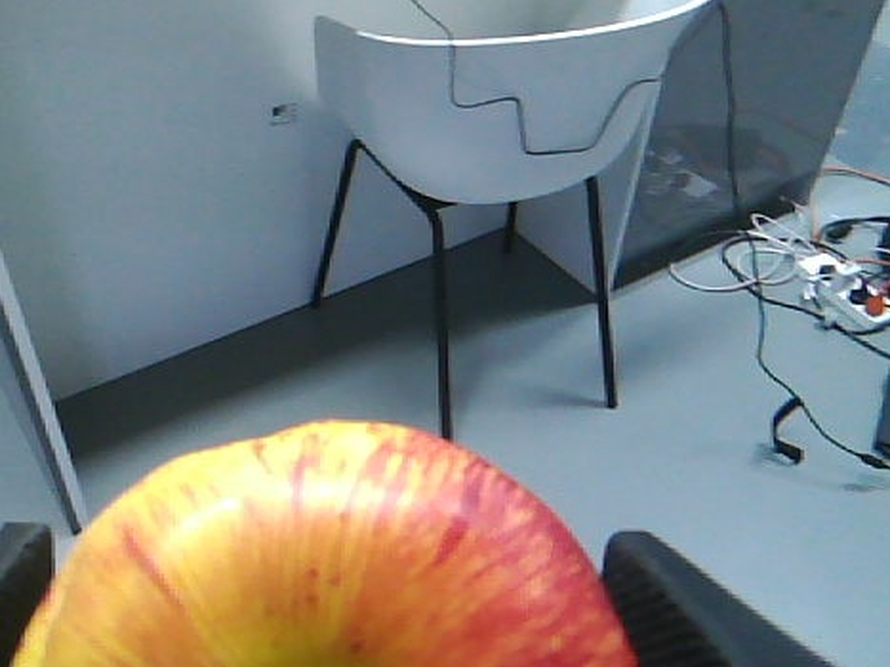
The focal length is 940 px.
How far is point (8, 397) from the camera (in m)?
1.784
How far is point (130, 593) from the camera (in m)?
0.093
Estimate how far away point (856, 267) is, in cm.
199.2
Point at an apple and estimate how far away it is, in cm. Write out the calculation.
Location: (324, 637)
Edges: (25, 634), (624, 634)
Span in the image = 624 − 25 = 599 px
Actual span ≈ 6.2 cm
Distance from the camera = focal length × actual span ÷ span in the image = 940 × 6.2 ÷ 599 = 9.7 cm
